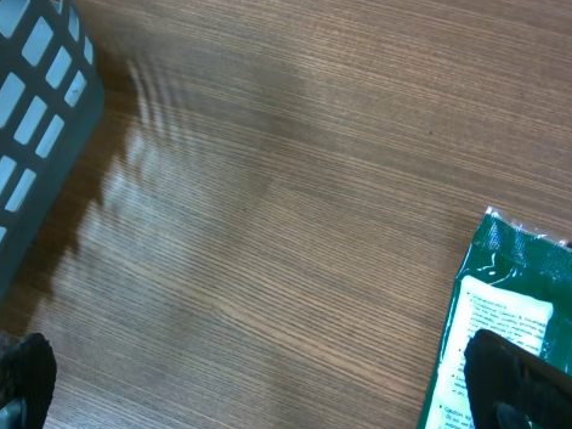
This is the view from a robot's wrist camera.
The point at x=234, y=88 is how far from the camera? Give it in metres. 0.294 m
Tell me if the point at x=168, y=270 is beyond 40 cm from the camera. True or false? false
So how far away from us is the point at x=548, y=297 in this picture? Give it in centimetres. 24.3 cm
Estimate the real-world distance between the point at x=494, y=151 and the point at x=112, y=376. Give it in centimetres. 29.7 cm
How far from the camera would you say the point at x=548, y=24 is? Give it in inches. 11.9 in
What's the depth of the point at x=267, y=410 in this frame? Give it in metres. 0.240 m
